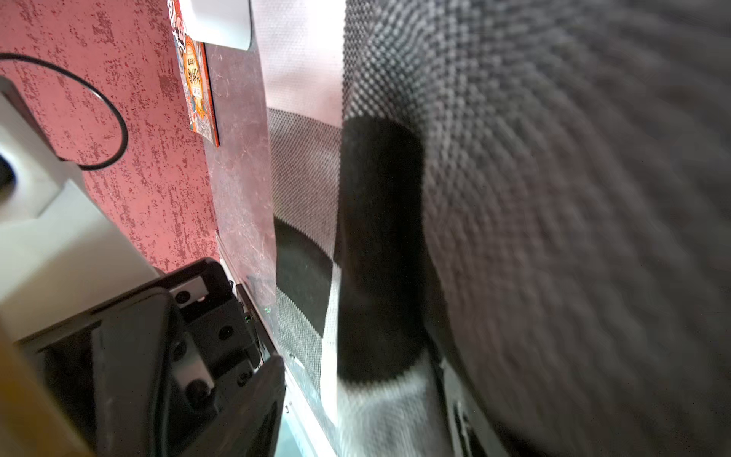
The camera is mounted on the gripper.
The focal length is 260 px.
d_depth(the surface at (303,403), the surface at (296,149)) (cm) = 16.4
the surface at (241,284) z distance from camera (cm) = 51.4
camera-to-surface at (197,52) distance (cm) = 36.7
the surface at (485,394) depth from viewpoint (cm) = 6.7
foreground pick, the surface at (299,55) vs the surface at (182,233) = surface at (299,55)
